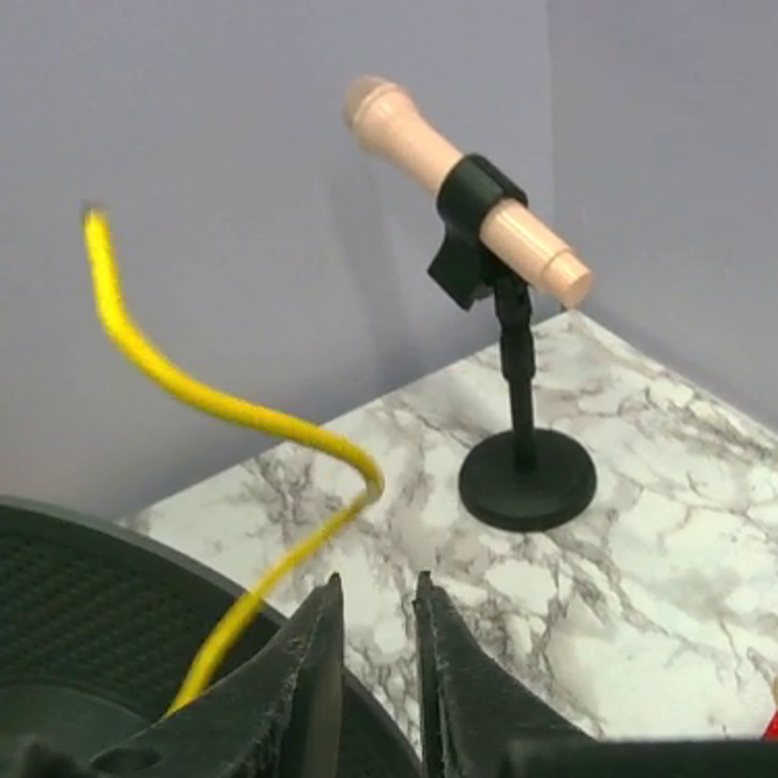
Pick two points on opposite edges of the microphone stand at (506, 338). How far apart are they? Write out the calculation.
Actual size ≈ 26.9 cm
Edges: (481, 155), (534, 530)
Size in the image = sqrt((534 - 481)^2 + (530 - 155)^2) = 379 px
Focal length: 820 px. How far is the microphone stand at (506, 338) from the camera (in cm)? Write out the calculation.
Distance from the camera = focal length * actual size / size in the image = 820 * 26.9 / 379 = 58.2 cm
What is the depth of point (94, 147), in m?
0.563
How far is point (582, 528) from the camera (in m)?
0.619
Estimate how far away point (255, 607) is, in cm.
17.4
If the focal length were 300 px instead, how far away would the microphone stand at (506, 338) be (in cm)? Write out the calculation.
Distance from the camera = focal length * actual size / size in the image = 300 * 26.9 / 379 = 21.3 cm
